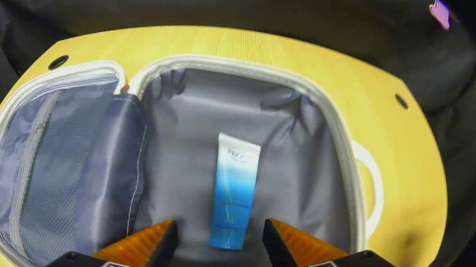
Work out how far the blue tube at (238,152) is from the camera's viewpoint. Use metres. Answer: Roughly 0.188 metres from the viewpoint.
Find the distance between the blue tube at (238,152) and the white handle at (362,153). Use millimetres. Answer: I'd say 195 millimetres.
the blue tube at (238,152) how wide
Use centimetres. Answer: Probably around 3.5 centimetres.
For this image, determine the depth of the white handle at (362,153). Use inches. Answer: It's roughly 9.0 inches from the lens.
